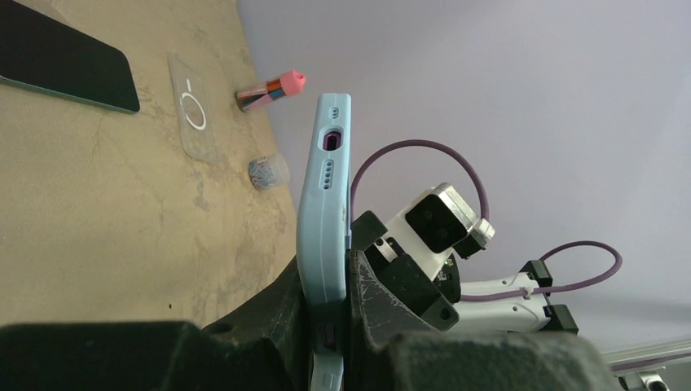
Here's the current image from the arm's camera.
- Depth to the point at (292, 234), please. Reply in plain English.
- The point at (292, 234) sits 746 mm from the camera.
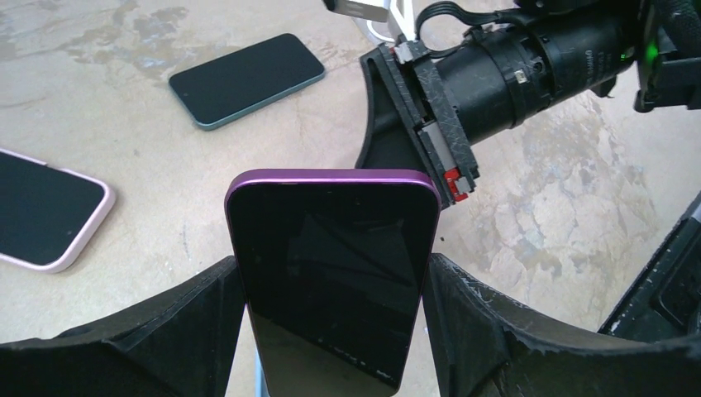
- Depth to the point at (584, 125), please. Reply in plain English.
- The point at (584, 125) sits 412 mm from the camera.
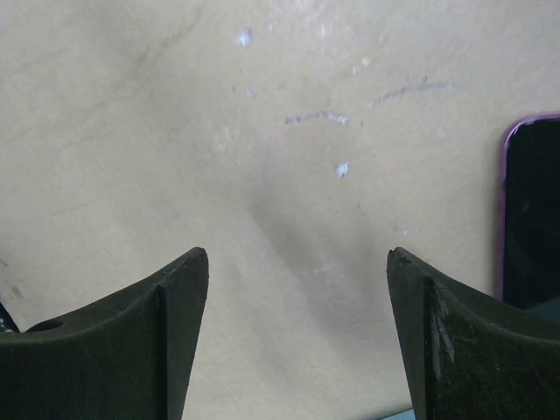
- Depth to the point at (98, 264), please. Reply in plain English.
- The point at (98, 264) sits 218 mm from the camera.
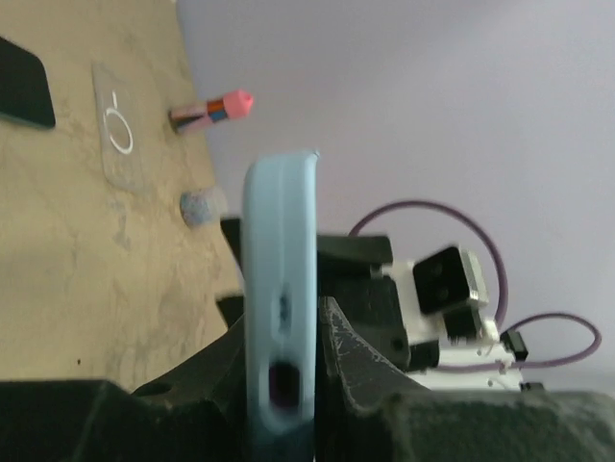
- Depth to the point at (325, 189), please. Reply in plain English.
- The point at (325, 189) sits 811 mm from the camera.
